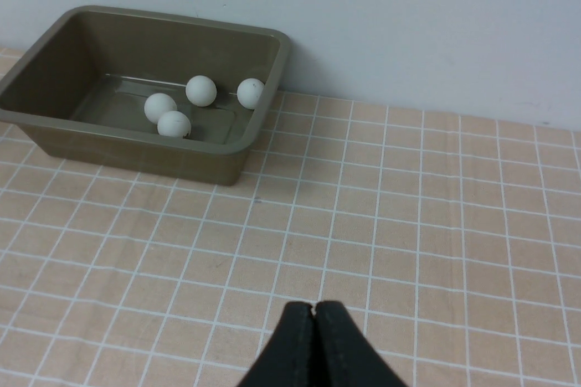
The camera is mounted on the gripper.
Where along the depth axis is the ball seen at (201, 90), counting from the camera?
64.9cm

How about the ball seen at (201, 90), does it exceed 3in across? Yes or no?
no

